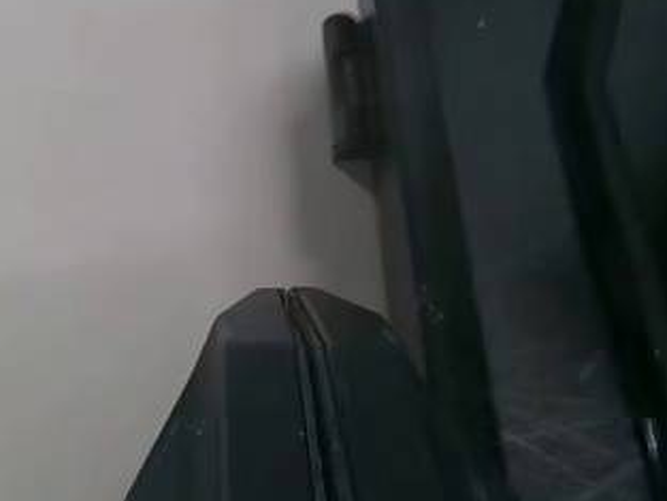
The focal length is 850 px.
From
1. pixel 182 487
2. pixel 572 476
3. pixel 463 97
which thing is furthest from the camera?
pixel 463 97

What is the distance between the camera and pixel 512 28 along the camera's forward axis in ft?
0.353

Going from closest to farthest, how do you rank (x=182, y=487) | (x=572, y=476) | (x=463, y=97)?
(x=182, y=487) → (x=572, y=476) → (x=463, y=97)

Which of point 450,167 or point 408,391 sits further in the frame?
point 450,167

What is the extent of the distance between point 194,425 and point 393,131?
0.049 metres

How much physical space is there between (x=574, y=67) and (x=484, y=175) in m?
0.020

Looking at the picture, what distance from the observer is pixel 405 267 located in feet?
0.316

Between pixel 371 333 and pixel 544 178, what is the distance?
0.104 ft

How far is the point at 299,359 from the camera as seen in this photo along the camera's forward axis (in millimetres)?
72

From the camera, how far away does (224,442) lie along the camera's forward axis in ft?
0.209

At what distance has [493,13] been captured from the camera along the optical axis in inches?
4.28

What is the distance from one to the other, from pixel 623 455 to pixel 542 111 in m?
0.040

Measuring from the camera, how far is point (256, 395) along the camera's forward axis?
2.65 inches

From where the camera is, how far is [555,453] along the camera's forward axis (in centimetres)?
8.3

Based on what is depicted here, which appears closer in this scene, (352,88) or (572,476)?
(572,476)

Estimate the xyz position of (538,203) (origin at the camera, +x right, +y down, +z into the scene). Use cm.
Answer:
(2.2, -0.5, 9.5)

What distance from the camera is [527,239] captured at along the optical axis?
0.304 ft

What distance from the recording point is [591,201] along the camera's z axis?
0.313 ft

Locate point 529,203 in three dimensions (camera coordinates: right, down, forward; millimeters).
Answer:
(21, -5, 95)

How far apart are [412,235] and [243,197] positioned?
0.107 feet

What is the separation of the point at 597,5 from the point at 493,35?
14mm

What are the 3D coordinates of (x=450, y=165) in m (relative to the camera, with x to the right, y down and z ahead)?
(0.013, -0.010, 0.098)

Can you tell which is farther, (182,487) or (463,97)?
(463,97)
